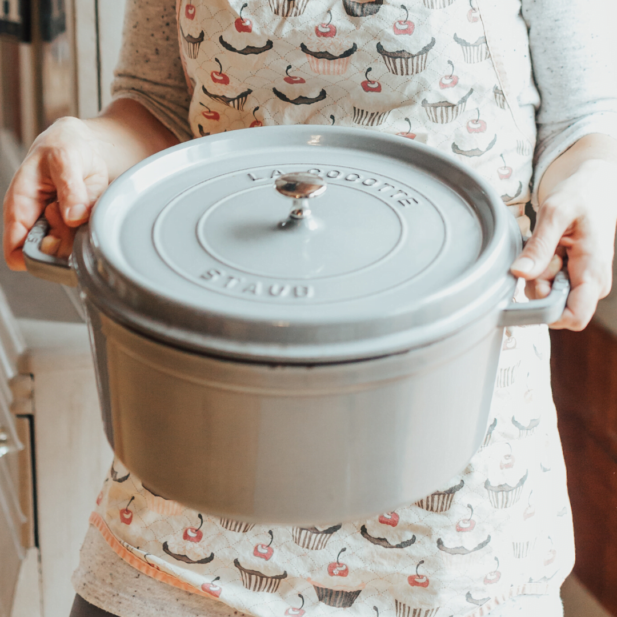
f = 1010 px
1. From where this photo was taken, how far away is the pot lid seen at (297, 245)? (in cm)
About 63.9 cm.
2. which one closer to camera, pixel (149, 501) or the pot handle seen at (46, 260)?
Closer: the pot handle seen at (46, 260)
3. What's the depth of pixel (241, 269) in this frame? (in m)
The depth is 0.624 m.
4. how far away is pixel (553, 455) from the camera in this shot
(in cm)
It's about 94.3 cm away.
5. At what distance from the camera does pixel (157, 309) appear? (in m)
I'd estimate 0.594 m.
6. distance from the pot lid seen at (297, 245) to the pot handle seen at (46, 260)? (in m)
Close to 0.176 m.
